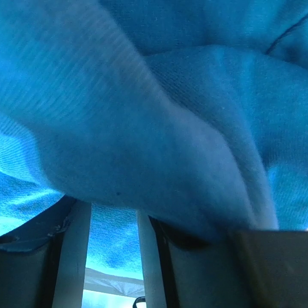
**Is the teal cloth at (112,115) less than 4 cm from where the fingers end? Write 1 for yes and 0 for no.**
0

